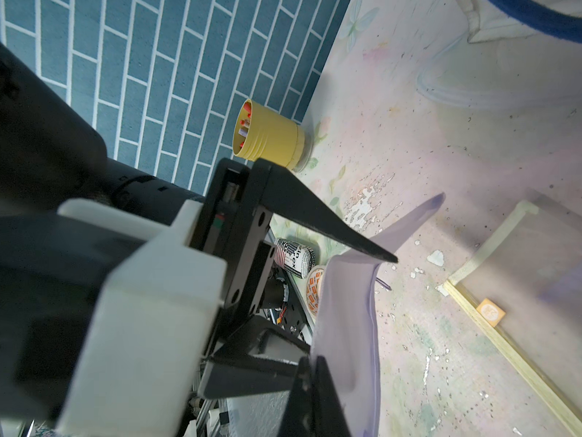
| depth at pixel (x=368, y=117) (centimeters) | 43.3 |
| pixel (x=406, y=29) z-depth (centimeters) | 39.0 |
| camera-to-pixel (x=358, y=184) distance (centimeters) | 42.6 |
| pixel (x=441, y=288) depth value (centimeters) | 28.1 |
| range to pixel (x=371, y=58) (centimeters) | 45.1 |
